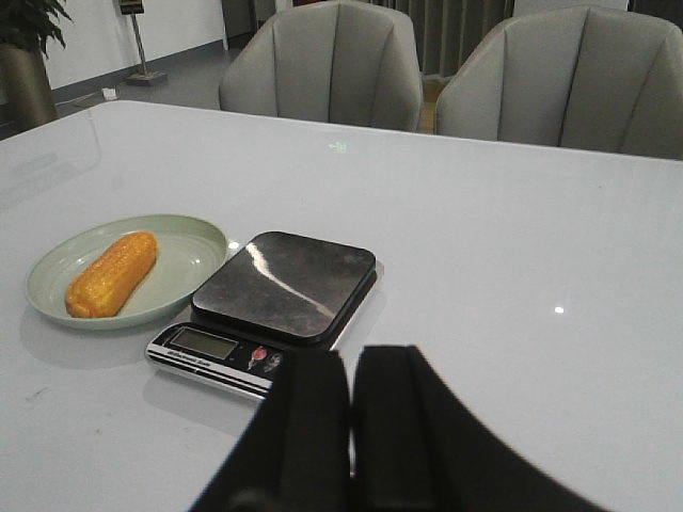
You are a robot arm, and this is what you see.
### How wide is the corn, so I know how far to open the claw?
The corn: about 5 centimeters.

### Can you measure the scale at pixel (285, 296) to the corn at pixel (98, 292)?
Looks like 17 centimeters.

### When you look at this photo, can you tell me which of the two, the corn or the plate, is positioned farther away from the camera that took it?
I'd go with the plate.

